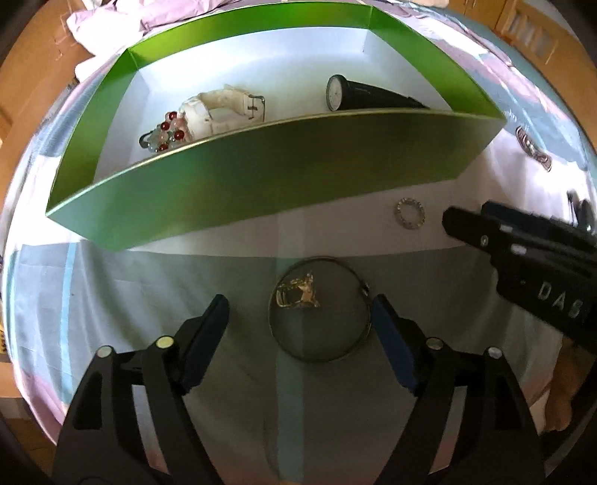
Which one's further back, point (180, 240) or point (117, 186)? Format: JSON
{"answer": "point (180, 240)"}
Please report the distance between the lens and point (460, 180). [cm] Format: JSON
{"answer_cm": 15.1}
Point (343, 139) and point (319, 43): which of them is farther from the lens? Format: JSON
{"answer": "point (319, 43)"}
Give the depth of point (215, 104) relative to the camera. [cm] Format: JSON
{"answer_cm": 16.0}
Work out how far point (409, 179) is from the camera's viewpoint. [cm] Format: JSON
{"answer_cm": 13.8}
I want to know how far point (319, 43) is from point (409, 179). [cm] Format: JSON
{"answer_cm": 19.1}
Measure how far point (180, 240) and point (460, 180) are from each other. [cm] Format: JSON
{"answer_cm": 21.6}
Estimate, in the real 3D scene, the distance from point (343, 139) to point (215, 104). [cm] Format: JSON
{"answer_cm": 13.4}
